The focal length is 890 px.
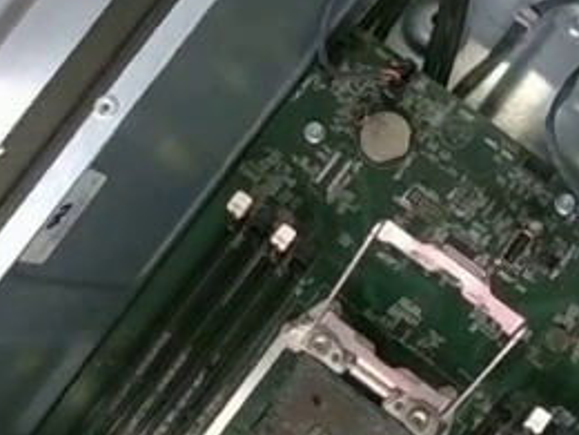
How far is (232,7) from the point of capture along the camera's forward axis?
0.227 meters

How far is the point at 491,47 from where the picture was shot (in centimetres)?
36.1

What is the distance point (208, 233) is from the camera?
0.346 m

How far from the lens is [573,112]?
351mm

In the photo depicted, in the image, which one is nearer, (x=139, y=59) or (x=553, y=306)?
(x=139, y=59)

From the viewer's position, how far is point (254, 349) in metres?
0.339

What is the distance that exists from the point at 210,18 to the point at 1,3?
0.211 m

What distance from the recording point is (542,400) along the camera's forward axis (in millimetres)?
328

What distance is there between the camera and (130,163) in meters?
0.255

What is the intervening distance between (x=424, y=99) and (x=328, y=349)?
0.340 feet

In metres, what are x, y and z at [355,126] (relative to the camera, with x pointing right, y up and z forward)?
(0.026, 0.035, 0.345)

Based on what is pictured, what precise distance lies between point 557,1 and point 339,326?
15.5 cm

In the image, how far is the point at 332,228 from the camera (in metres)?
0.343

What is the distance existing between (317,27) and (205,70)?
9.3 cm

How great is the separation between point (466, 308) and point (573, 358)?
0.045 metres

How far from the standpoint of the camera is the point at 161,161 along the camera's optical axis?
0.276 metres

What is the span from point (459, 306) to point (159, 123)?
0.144m

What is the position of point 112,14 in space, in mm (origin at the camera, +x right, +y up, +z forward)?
(-39, 45, 202)

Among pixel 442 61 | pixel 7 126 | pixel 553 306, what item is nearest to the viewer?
pixel 553 306

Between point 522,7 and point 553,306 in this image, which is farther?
point 522,7

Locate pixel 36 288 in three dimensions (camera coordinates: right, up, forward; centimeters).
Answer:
(-7.1, -2.0, 25.7)

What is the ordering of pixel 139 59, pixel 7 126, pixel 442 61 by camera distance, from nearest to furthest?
pixel 139 59 → pixel 442 61 → pixel 7 126

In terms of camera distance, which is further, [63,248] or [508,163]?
[508,163]
